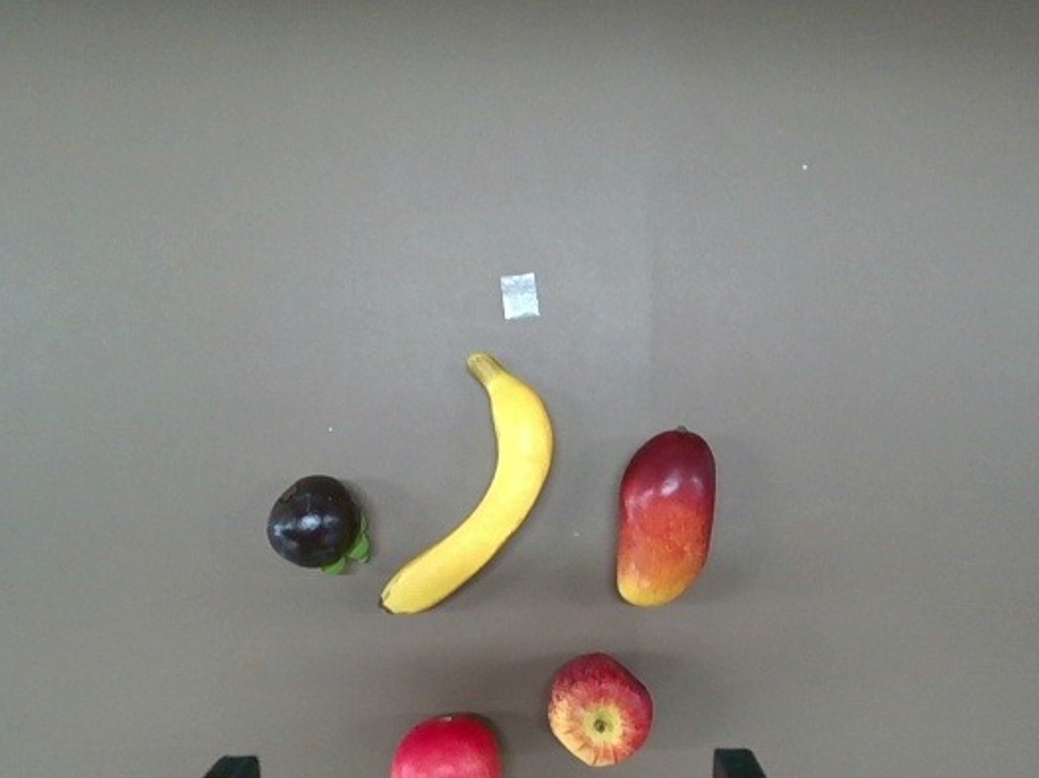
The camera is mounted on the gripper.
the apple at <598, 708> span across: 7.2 centimeters
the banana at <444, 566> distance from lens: 52.0 centimeters
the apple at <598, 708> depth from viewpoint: 49.8 centimeters
